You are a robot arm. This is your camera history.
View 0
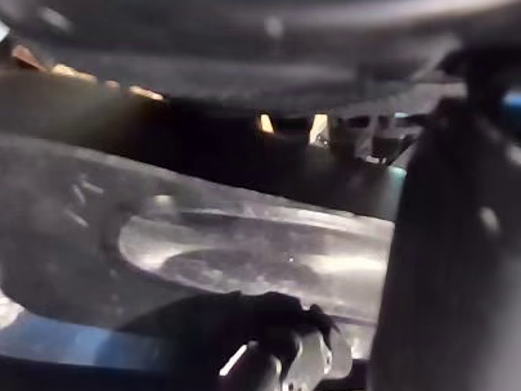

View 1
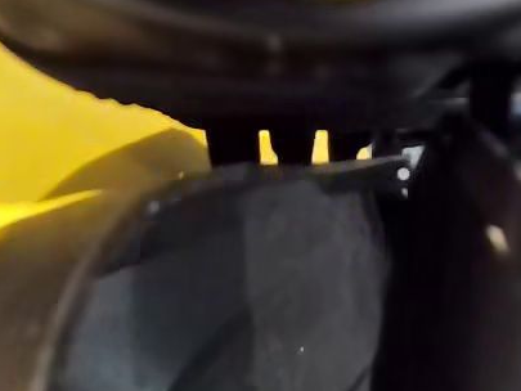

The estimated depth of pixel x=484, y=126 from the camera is 0.047 m.
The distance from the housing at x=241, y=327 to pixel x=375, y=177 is 0.045 m.
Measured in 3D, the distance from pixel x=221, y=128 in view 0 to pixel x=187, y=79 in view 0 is 0.053 m.
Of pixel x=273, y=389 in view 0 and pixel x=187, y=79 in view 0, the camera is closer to pixel x=187, y=79 in view 0.
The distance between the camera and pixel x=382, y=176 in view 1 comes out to 0.089 m.
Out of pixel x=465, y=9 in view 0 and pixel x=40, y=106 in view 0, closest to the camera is pixel x=465, y=9 in view 0.
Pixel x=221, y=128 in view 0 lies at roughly 0.116 m from the camera.
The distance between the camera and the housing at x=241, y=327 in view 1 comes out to 0.081 m.
